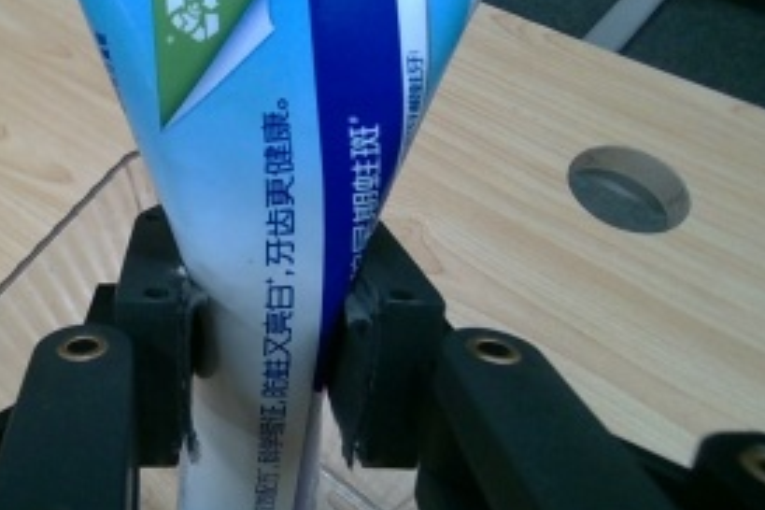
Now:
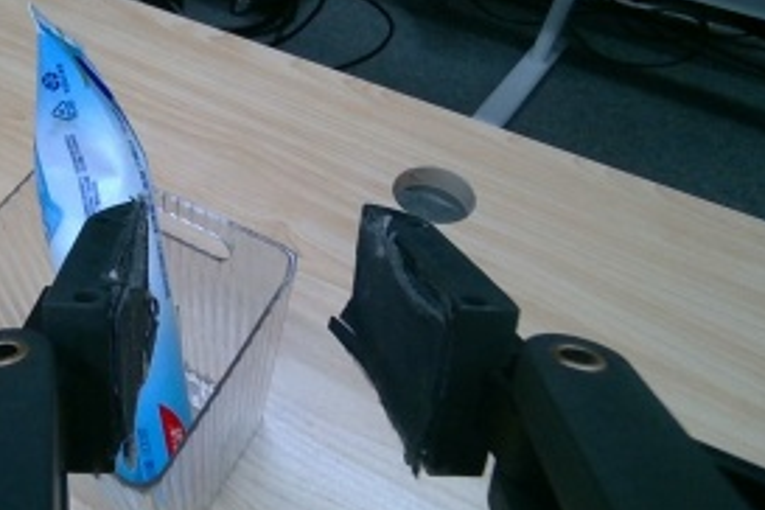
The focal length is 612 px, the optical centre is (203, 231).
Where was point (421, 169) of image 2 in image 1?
[605, 149]
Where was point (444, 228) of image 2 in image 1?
[641, 239]
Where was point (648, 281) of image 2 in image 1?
out of view
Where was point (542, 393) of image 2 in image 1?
on the gripper
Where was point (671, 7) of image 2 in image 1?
out of view
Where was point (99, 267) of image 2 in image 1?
on the gripper
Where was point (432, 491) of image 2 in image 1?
out of view
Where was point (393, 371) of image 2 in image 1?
on the gripper
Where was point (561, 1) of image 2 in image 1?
out of view
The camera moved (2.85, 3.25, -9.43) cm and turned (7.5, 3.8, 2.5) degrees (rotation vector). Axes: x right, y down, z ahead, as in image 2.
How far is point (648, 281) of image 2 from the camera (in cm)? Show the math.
Match in image 1: out of view, so can't triangulate
Depth: about 32.8 cm
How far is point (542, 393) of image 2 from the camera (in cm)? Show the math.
Match in image 1: it moves with the camera, so can't triangulate
Depth: about 6.4 cm
